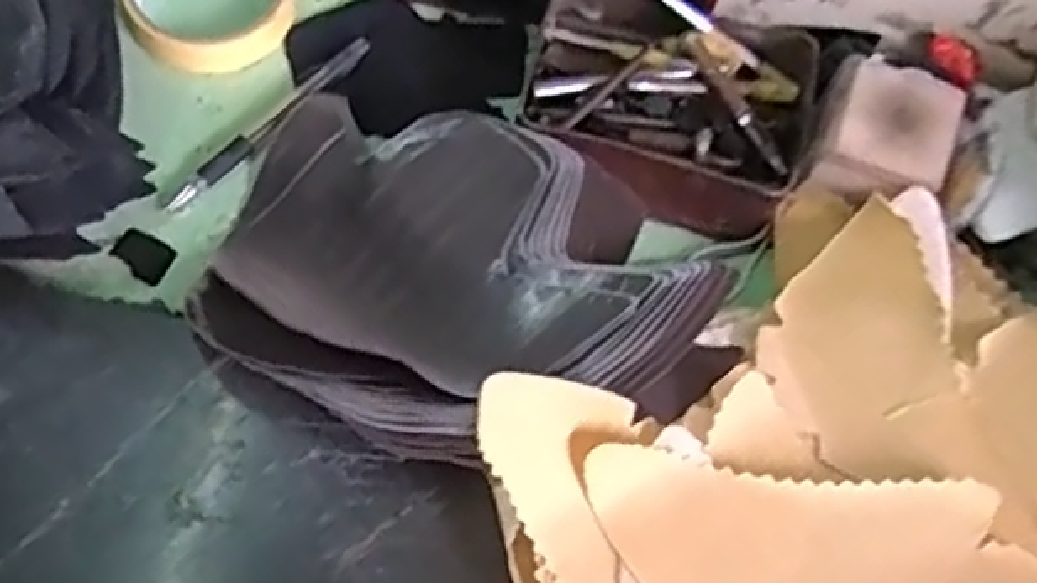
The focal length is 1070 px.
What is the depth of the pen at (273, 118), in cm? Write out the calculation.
Edges: (164, 211), (368, 44)
True span across the view ≈ 12.9 cm
Apparent span = √((368 - 164)² + (211 - 44)²) = 264 px
Depth = focal length · true span / apparent span = 1070 · 12.9 / 264 = 52.3 cm
